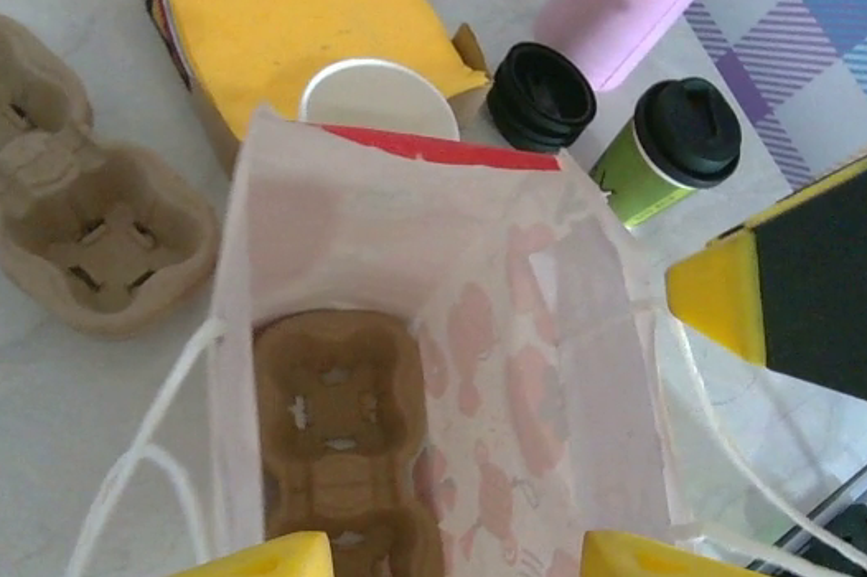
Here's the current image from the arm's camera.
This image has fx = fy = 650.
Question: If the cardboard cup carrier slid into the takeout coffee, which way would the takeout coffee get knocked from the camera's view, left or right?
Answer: Right.

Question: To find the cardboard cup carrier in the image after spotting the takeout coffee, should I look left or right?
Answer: Left.

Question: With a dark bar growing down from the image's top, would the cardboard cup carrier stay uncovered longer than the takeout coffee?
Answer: Yes.

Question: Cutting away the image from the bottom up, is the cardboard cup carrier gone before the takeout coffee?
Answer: Yes.

